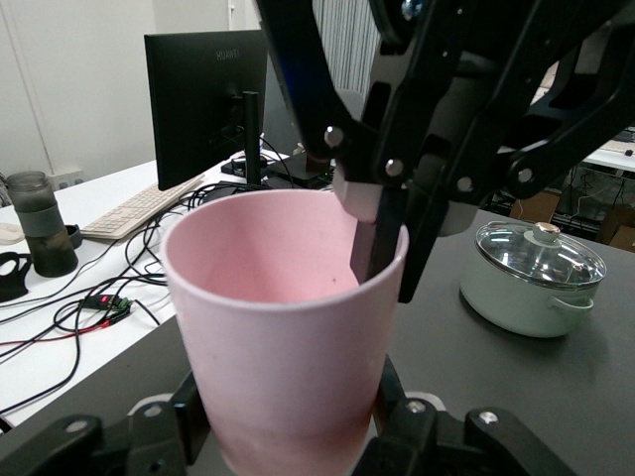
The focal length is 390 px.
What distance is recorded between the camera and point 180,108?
0.825 m

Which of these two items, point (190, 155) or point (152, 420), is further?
point (190, 155)

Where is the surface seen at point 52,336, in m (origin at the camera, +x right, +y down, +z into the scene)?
(-0.473, 0.166, 0.670)

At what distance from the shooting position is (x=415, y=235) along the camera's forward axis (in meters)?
0.128

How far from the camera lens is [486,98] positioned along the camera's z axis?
0.345 ft

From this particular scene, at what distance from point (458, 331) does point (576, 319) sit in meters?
0.209

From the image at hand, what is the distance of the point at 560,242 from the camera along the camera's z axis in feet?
2.487

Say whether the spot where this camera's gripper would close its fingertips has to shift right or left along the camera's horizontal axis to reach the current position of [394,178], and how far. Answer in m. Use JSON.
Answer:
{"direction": "right", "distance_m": 0.032}

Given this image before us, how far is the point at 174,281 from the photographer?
3.43 inches

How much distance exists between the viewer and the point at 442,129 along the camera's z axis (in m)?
0.119

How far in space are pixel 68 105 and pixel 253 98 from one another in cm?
164.7

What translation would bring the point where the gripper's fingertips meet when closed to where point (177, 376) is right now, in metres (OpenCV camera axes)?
(-0.219, 0.152, 0.447)

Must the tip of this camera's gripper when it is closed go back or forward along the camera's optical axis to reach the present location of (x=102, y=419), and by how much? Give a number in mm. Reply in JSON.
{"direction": "forward", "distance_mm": 375}

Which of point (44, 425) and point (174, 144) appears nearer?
point (44, 425)

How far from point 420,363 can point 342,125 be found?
63.9 cm

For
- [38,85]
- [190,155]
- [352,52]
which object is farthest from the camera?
[352,52]

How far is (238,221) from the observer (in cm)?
13.1

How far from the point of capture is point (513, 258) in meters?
0.713

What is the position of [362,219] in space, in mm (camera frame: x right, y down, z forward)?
(14, -7, 125)

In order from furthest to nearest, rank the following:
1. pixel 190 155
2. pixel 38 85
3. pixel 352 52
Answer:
1. pixel 352 52
2. pixel 38 85
3. pixel 190 155

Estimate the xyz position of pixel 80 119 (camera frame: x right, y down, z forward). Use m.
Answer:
(-1.339, -0.686, 2.127)

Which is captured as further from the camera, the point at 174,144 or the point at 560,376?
the point at 174,144

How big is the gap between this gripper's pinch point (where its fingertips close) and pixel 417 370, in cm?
54.7

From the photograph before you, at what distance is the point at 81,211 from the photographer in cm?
105.0

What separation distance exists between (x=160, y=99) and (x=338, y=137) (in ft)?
2.540

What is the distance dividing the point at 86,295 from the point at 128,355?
0.207 meters
